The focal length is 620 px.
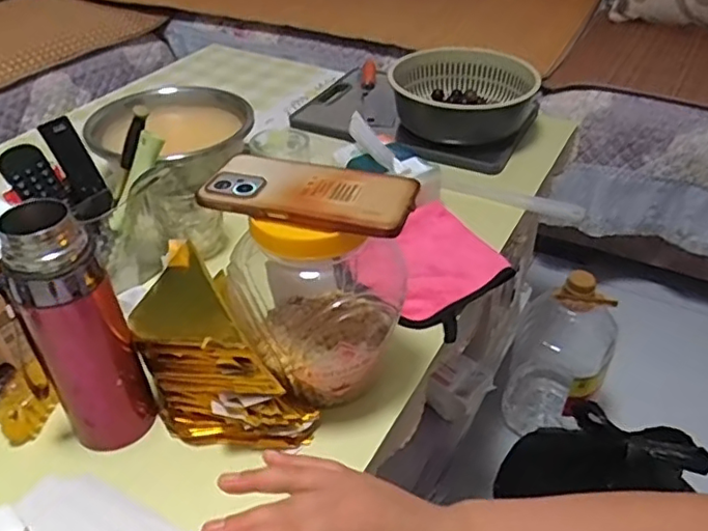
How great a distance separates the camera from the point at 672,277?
1404 mm

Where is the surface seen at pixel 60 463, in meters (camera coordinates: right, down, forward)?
(-0.246, 0.166, 0.533)

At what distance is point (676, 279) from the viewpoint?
4.607ft

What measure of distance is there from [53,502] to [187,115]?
55.3 cm

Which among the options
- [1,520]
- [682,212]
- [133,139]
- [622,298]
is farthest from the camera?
[622,298]

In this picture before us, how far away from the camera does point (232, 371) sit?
49.1cm

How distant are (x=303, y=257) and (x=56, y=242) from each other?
17.0cm

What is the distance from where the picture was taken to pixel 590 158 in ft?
4.113

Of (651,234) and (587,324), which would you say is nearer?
(587,324)

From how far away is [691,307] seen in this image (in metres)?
1.390

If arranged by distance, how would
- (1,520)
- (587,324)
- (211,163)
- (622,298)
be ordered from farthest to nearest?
(622,298)
(587,324)
(211,163)
(1,520)

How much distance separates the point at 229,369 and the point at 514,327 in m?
0.832

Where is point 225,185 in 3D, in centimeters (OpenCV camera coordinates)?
(-10.1, -6.3, 49.3)

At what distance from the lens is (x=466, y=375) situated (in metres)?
1.012

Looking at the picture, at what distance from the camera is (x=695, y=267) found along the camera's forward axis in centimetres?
133.3

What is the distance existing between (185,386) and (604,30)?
1.318m

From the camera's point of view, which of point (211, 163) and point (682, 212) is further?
point (682, 212)

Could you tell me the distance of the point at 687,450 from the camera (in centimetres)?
75.8

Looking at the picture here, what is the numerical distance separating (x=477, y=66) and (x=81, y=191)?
646 millimetres

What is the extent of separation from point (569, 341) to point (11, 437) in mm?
880

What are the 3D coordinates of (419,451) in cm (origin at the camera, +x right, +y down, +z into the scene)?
(10.4, 29.5, 98.1)

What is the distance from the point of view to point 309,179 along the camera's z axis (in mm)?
495

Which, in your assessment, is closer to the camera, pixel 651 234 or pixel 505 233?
pixel 505 233
